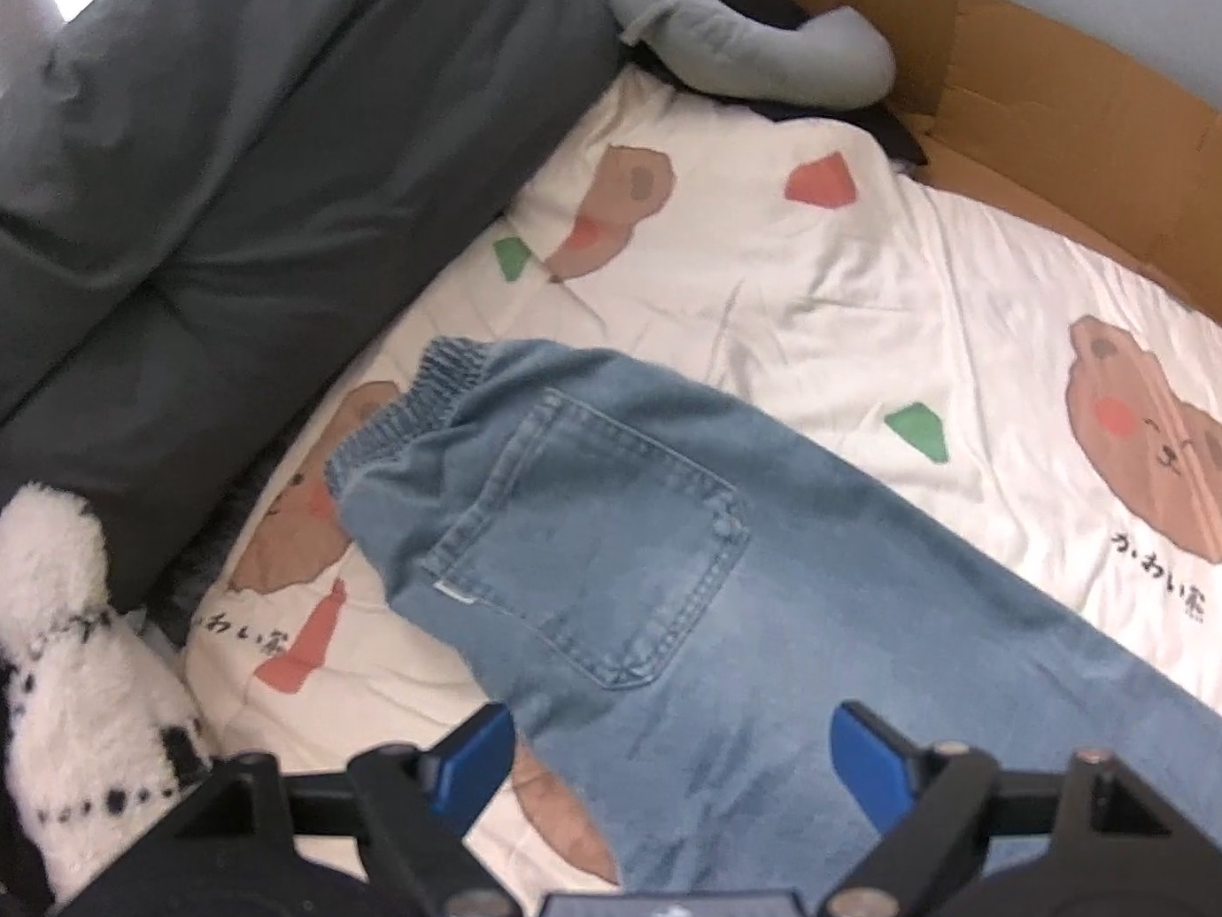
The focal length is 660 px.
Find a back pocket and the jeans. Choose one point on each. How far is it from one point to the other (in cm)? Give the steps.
Back pocket: pixel (596, 532), depth ≈ 37.6 cm
Jeans: pixel (650, 569), depth ≈ 37.4 cm
Offset in the image plane ≈ 3.7 cm
Depth offset = 37.6 - 37.4 = 0.2 cm
Total distance = √(offset in the image plane² + depth offset²) = √(3.7² + 0.2²) = 3.7 cm
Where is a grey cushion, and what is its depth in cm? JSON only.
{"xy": [271, 133], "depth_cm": 35.2}
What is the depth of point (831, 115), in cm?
48.2
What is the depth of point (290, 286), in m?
0.432
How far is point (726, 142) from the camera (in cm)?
49.0
